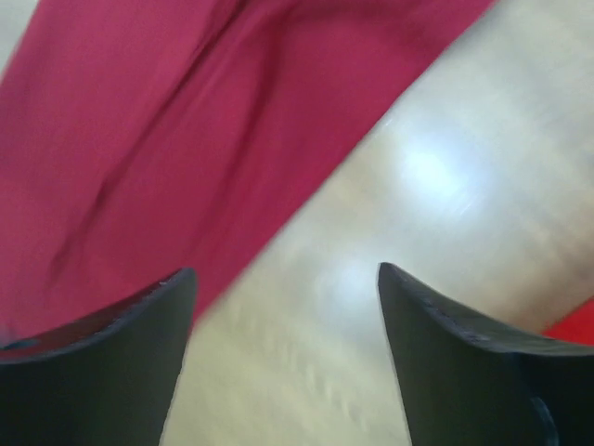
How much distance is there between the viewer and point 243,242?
0.284m

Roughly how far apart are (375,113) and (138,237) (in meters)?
0.208

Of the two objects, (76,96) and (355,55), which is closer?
(355,55)

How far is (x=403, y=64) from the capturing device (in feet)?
0.785

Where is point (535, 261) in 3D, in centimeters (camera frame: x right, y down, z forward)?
(17.3, 2.6, 26.4)

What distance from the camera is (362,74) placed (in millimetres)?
245

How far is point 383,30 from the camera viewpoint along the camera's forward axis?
23.5 cm

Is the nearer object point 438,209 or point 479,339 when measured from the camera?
point 479,339

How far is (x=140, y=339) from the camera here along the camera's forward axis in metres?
0.097

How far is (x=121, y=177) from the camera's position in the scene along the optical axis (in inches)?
11.40

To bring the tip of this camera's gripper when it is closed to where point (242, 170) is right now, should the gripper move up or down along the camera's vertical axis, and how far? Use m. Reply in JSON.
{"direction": "up", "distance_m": 0.060}

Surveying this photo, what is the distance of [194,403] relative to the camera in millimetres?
351

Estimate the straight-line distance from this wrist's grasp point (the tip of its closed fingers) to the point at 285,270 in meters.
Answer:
0.149

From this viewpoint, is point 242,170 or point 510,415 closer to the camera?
point 510,415

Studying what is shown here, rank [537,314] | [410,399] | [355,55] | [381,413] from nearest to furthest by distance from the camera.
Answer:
[410,399] < [355,55] < [537,314] < [381,413]

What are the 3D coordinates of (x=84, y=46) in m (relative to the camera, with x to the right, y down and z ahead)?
(-0.158, -0.132, 0.267)

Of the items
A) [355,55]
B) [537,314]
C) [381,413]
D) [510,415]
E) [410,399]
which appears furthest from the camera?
[381,413]

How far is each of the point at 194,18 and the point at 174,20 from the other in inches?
0.61

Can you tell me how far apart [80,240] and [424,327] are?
0.316m

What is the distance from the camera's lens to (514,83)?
236mm

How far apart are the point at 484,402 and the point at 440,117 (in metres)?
0.221

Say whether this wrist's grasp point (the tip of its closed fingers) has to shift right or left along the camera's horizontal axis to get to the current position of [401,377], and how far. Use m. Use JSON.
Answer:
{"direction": "right", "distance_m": 0.039}

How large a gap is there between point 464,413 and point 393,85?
218 millimetres

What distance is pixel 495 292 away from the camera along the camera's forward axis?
0.903ft

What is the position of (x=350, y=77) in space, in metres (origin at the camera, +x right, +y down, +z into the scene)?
(0.035, -0.100, 0.247)

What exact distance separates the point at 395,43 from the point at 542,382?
9.27 inches

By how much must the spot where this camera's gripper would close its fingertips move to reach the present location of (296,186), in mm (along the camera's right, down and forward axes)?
(4, -48, 120)
